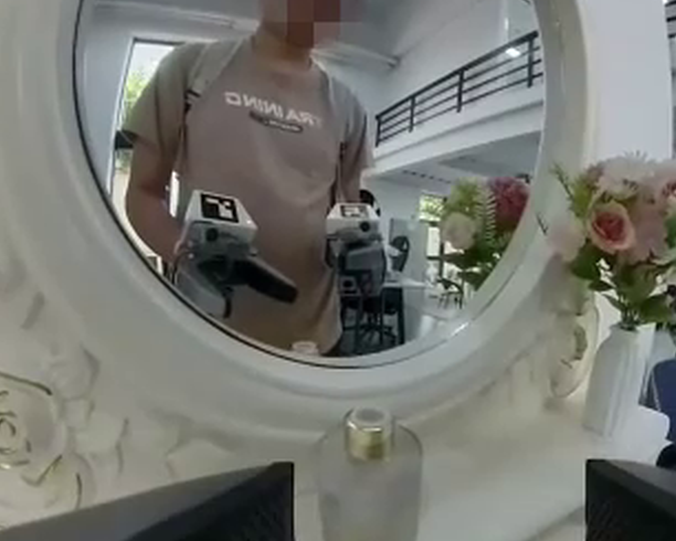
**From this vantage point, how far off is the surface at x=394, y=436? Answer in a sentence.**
From where the picture was taken, the surface at x=394, y=436 is about 18.4 cm away.

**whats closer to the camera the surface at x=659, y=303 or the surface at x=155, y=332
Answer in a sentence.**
Looking at the surface at x=659, y=303 and the surface at x=155, y=332, the camera sits closer to the surface at x=155, y=332.

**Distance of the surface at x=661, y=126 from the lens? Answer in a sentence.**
The camera is separated from the surface at x=661, y=126 by 52.1 cm.

